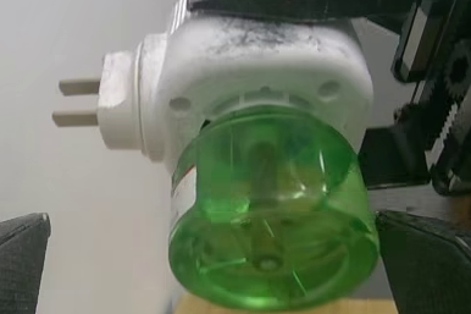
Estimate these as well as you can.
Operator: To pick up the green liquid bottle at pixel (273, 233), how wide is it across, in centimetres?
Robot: 3.9 centimetres.
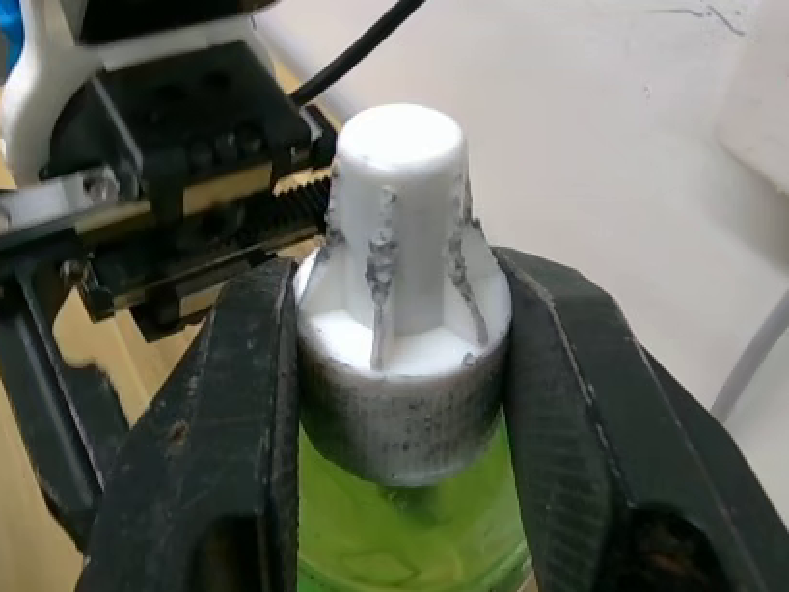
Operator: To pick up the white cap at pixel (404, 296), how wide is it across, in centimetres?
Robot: 2.4 centimetres.
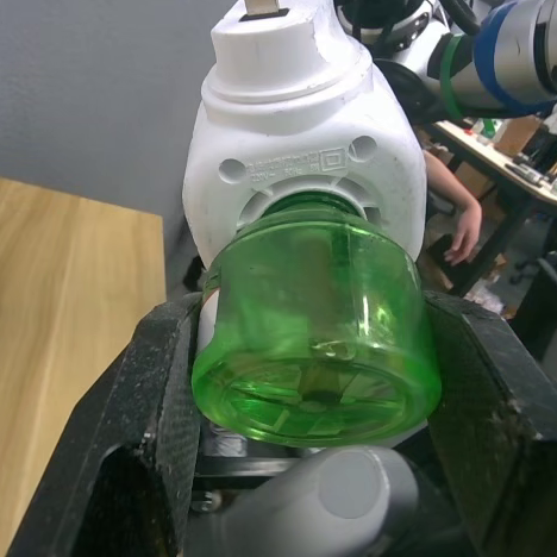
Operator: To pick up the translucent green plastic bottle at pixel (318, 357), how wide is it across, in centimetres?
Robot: 3.6 centimetres.
